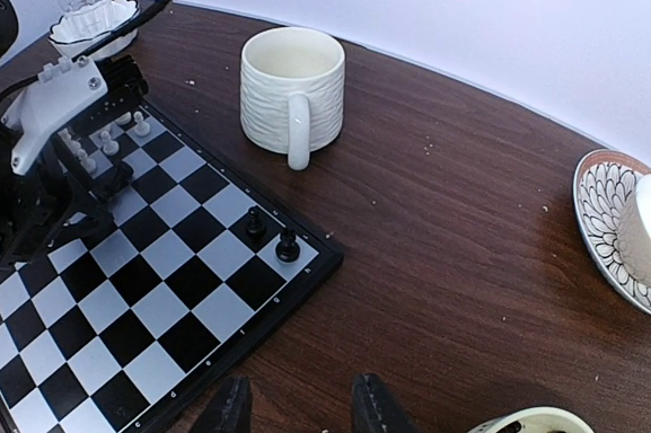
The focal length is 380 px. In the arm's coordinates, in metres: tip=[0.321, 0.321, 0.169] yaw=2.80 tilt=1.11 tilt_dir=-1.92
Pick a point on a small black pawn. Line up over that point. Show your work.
Small black pawn: at (288, 248)
Where the gripper would land: (299, 430)
Gap right in the picture ≈ -0.006 m
Gap up in the picture ≈ 0.123 m
Picture right, in the arm's axes = (cos(yaw), sin(yaw)) = (cos(2.80), sin(2.80)) = (-0.942, 0.335)
Picture up, in the arm's axes = (-sin(yaw), cos(yaw)) = (-0.335, -0.942)
Move = gap right × picture right + gap up × picture up = -0.006 × (-0.942, 0.335) + 0.123 × (-0.335, -0.942) = (-0.036, -0.118) m
New position = tip + move = (0.321, 0.321) + (-0.036, -0.118) = (0.285, 0.203) m
Length of the move = √((-0.036)² + (-0.118)²) = 0.123 m
Lined up before the move (within 0.02 m)? 0.123 ≥ 0.02, so no
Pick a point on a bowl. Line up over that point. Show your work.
Bowl: at (539, 422)
Where the gripper would land: (299, 430)
Gap right in the picture ≈ 0.163 m
Gap up in the picture ≈ -0.020 m (as if seen from straight overhead; perspective puts the point's pixel above the landing spot)
Picture right, in the arm's axes = (cos(yaw), sin(yaw)) = (cos(2.80), sin(2.80)) = (-0.942, 0.335)
Picture up, in the arm's axes = (-sin(yaw), cos(yaw)) = (-0.335, -0.942)
Move = gap right × picture right + gap up × picture up = 0.163 × (-0.942, 0.335) + (-0.020) × (-0.335, -0.942) = (-0.147, 0.073) m
New position = tip + move = (0.321, 0.321) + (-0.147, 0.073) = (0.174, 0.394) m
Length of the move = √((-0.147)² + 0.073²) = 0.164 m
Lined up before the move (within 0.02 m)? 0.164 ≥ 0.02, so no
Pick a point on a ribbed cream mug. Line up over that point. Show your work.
Ribbed cream mug: at (293, 67)
Where the gripper would land: (299, 430)
Gap right in the picture ≈ 0.000 m
Gap up in the picture ≈ 0.307 m
Picture right, in the arm's axes = (cos(yaw), sin(yaw)) = (cos(2.80), sin(2.80)) = (-0.942, 0.335)
Picture up, in the arm's axes = (-sin(yaw), cos(yaw)) = (-0.335, -0.942)
Move = gap right × picture right + gap up × picture up = 0.000 × (-0.942, 0.335) + 0.307 × (-0.335, -0.942) = (-0.103, -0.289) m
New position = tip + move = (0.321, 0.321) + (-0.103, -0.289) = (0.218, 0.032) m
Length of the move = √((-0.103)² + (-0.289)²) = 0.307 m
Lined up before the move (within 0.02 m)? 0.307 ≥ 0.02, so no
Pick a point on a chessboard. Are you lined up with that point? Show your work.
Chessboard: at (95, 338)
Where the gripper would land: (299, 430)
Gap right in the picture ≈ -0.141 m
Gap up in the picture ≈ 0.050 m
Picture right, in the arm's axes = (cos(yaw), sin(yaw)) = (cos(2.80), sin(2.80)) = (-0.942, 0.335)
Picture up, in the arm's axes = (-sin(yaw), cos(yaw)) = (-0.335, -0.942)
Move = gap right × picture right + gap up × picture up = -0.141 × (-0.942, 0.335) + 0.050 × (-0.335, -0.942) = (0.116, -0.094) m
New position = tip + move = (0.321, 0.321) + (0.116, -0.094) = (0.437, 0.227) m
Length of the move = √(0.116² + (-0.094)²) = 0.149 m
Lined up (within 0.02 m)? 0.149 ≥ 0.02, so no
